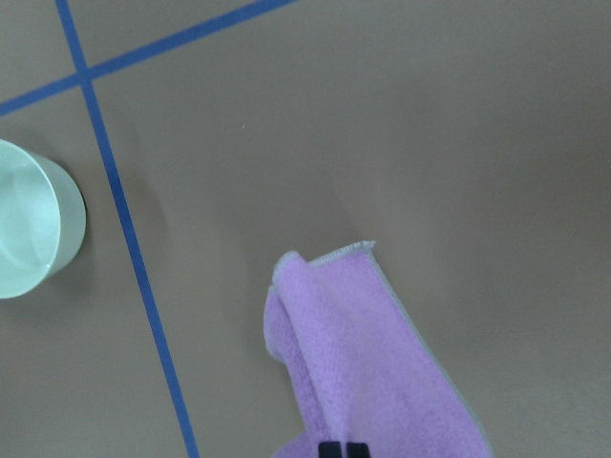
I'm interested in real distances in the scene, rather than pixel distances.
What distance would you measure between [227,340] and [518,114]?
0.889ft

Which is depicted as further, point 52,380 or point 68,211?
point 52,380

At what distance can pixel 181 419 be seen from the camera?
0.365 metres

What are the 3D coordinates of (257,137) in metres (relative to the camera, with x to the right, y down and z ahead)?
(-0.037, -0.068, 0.333)

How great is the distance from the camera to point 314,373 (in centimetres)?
21.5

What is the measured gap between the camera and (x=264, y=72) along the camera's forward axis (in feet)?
1.072

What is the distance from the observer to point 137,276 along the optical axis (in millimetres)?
361

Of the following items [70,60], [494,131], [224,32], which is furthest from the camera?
[70,60]

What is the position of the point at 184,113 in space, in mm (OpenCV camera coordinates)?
(-94, -89, 341)

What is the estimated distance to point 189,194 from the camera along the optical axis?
34.7cm

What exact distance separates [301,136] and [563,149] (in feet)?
0.590

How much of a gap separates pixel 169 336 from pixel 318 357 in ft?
0.612

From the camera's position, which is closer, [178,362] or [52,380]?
[178,362]

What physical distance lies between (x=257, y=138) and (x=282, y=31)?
0.079m

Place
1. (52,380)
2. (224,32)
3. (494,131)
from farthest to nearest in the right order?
(52,380)
(224,32)
(494,131)

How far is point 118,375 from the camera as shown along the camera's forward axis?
0.374 m

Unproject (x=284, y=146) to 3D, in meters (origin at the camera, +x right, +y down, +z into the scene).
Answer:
(-0.016, -0.061, 0.329)

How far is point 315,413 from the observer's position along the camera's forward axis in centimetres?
20.7

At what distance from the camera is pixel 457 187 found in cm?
31.1

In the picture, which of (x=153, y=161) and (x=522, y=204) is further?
(x=153, y=161)

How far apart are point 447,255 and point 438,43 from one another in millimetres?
147

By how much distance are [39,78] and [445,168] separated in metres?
0.332

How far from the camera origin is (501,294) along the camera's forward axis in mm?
312
